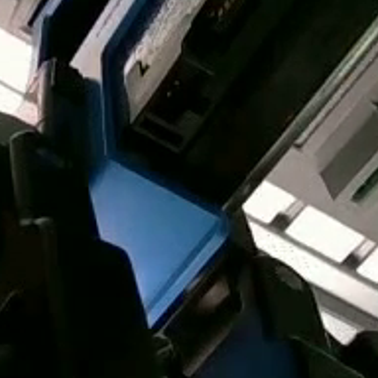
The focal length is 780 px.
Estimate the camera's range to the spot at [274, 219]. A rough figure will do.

0.35 m.

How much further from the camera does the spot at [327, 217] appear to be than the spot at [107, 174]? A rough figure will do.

0.22 m.

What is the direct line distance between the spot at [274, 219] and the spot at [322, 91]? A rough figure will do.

0.22 m.

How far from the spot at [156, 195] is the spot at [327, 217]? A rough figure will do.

0.23 m.

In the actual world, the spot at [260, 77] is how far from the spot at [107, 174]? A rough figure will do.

0.03 m.

